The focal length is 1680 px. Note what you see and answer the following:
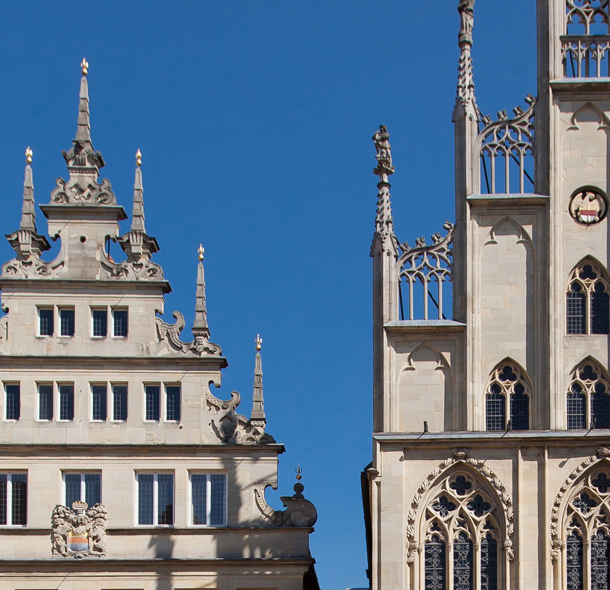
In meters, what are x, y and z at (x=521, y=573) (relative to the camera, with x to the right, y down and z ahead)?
(5.54, 7.12, 42.85)

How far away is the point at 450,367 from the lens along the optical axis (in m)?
44.5

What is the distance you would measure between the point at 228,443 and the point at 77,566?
559cm

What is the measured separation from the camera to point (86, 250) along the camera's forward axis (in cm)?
5119

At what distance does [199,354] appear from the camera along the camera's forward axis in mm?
50241

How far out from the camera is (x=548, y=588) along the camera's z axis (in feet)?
140

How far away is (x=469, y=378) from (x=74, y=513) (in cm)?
1296

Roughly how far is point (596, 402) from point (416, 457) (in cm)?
503

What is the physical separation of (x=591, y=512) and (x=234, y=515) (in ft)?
37.7

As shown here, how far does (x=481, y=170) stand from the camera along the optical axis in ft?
150

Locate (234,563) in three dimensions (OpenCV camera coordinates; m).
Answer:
(-2.05, 7.82, 49.27)

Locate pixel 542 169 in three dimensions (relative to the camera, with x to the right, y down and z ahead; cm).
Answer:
(644, -341, 4529)

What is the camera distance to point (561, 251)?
147ft

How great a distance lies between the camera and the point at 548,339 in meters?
44.0

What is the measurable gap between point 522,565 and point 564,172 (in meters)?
10.6

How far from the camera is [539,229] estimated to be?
44903 millimetres

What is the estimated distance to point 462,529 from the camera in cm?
4356

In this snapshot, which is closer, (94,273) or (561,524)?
(561,524)

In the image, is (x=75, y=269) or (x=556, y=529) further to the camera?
(x=75, y=269)

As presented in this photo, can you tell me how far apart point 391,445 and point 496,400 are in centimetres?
306
